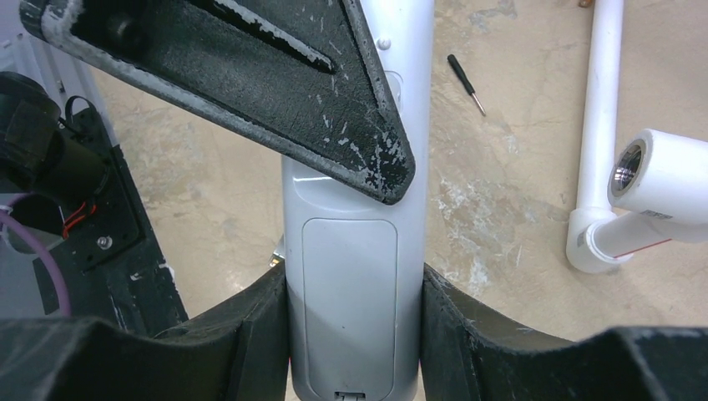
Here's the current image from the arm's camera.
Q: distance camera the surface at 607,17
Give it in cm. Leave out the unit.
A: 35.4
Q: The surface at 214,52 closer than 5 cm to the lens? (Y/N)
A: N
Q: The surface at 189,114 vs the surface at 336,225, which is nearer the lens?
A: surface at 336,225
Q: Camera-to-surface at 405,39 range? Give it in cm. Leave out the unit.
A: 9.3
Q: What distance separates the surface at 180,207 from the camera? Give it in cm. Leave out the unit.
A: 37.4
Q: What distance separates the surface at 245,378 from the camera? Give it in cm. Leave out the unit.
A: 7.4
